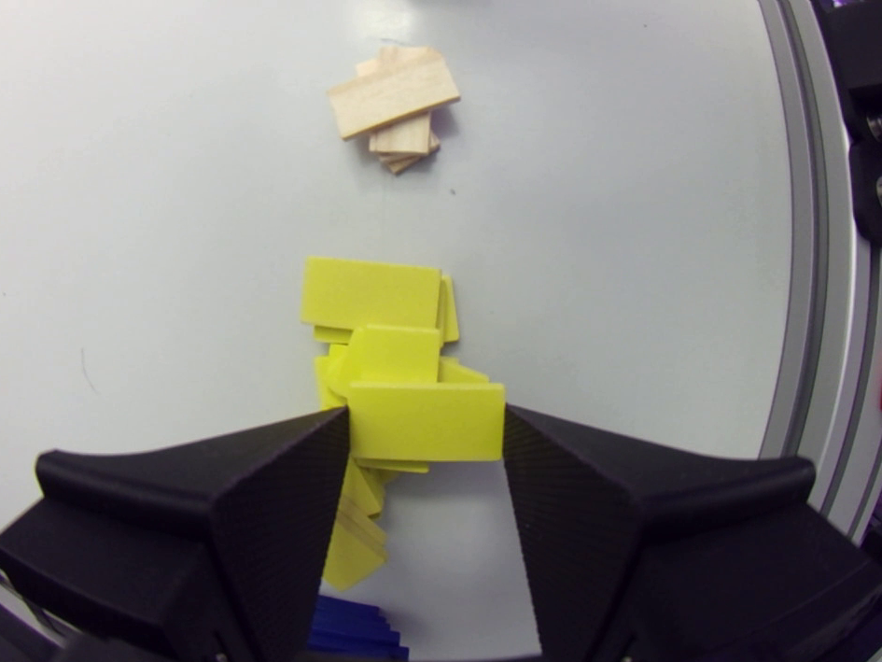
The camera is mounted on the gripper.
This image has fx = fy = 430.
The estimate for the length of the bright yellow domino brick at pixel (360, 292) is 4.2 cm.
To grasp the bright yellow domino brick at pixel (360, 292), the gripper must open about 1.9 cm.
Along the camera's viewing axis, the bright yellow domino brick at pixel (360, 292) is 12.6 cm out.
